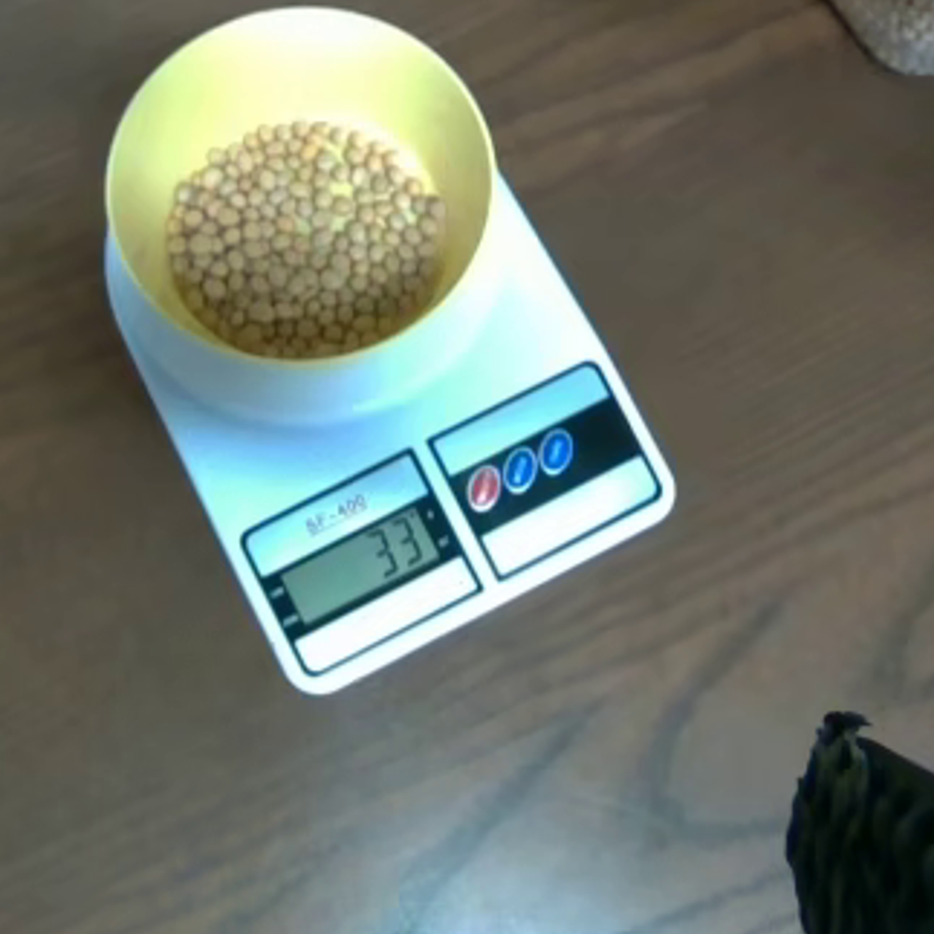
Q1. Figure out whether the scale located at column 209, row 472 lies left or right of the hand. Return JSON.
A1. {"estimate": "left"}

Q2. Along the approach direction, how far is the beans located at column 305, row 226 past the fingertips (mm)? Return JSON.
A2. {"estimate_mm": 250}

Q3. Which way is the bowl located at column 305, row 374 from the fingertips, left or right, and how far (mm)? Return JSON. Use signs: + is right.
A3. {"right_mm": -16}

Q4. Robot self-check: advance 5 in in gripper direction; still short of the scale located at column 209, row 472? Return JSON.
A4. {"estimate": true}

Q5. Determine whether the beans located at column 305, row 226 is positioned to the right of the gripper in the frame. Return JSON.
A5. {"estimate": false}

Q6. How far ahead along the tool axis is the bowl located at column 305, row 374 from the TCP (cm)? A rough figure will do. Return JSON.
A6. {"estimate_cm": 19}

